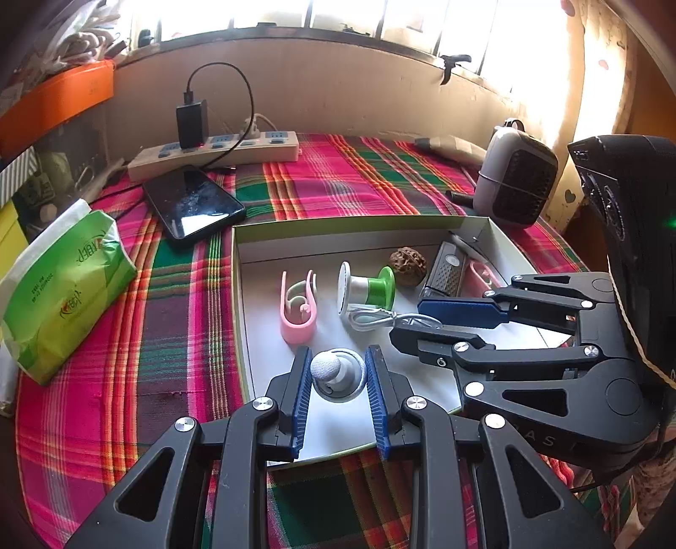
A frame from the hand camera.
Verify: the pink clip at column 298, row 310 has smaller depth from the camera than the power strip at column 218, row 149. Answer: yes
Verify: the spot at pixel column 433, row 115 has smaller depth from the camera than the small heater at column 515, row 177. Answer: no
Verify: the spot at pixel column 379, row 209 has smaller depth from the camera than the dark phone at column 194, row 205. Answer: no
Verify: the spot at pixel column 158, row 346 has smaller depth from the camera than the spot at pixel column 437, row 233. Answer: yes
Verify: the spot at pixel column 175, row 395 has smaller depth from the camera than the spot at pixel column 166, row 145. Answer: yes
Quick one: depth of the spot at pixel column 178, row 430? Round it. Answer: 0.06 m
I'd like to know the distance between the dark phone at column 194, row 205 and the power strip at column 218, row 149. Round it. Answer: 0.12 m
